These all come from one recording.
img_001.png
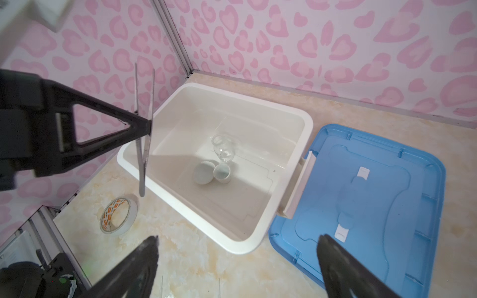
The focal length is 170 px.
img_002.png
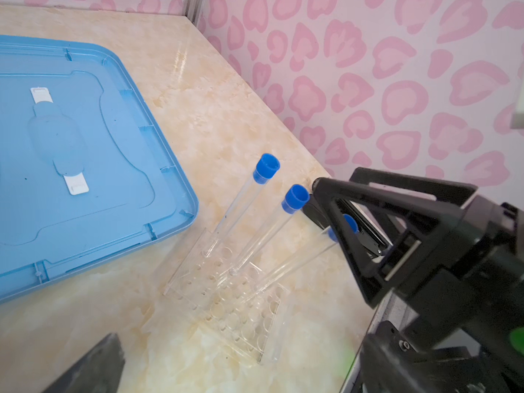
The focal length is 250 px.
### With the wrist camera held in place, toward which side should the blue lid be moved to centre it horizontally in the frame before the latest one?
left

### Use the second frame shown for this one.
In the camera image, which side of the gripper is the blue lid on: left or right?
left

